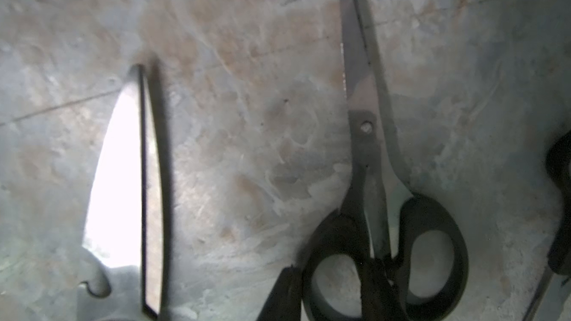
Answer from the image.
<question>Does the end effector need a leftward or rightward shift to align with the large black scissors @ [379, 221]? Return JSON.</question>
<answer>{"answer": "right"}</answer>
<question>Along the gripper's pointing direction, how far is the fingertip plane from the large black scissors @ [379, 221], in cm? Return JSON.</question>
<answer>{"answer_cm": 1.0}</answer>
